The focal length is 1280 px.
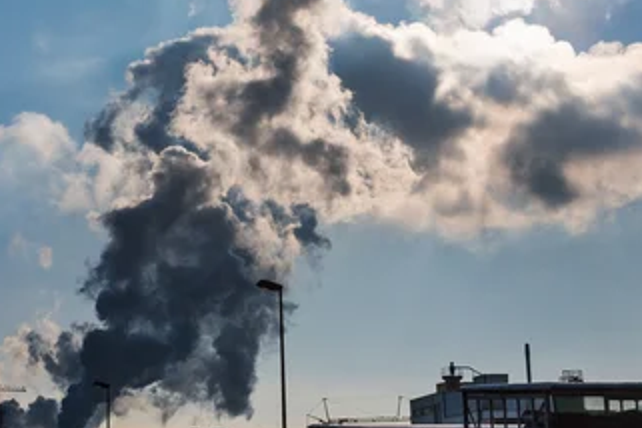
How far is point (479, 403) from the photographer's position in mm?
41307

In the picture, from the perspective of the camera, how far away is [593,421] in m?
40.1

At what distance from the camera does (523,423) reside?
41.5 meters

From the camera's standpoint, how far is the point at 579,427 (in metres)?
39.9

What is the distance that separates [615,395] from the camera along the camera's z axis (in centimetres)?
4164
